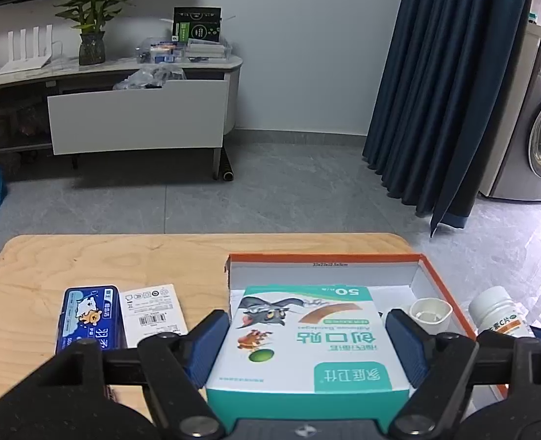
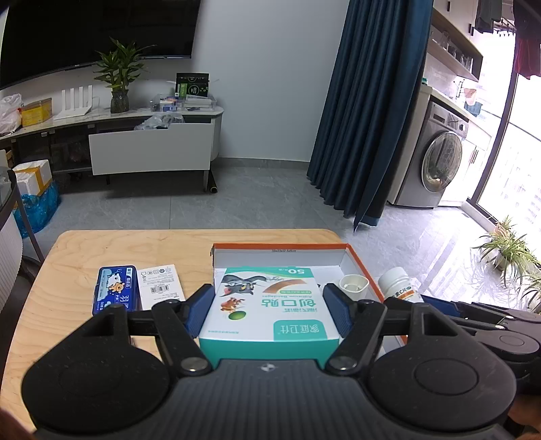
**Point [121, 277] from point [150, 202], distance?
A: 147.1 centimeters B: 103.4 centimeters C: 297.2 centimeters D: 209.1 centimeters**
B

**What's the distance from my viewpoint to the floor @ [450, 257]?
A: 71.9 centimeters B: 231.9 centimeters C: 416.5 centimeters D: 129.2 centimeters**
D

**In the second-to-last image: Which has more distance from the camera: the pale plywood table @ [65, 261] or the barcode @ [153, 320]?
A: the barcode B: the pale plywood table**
B

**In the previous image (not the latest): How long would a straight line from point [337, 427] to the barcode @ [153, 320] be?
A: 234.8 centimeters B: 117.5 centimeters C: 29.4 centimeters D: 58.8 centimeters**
C

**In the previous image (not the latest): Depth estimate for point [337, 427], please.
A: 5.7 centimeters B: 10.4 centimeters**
A

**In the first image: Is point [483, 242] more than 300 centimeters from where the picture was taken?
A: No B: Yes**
A

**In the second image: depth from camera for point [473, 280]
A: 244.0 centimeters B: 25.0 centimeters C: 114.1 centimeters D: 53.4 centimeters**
C

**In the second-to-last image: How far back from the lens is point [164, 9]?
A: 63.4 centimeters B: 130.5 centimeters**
B

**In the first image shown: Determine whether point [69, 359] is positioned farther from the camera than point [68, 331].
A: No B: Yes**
A

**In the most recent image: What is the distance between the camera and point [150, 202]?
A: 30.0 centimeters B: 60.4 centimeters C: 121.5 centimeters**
C

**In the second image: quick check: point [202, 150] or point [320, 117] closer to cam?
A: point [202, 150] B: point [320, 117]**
A

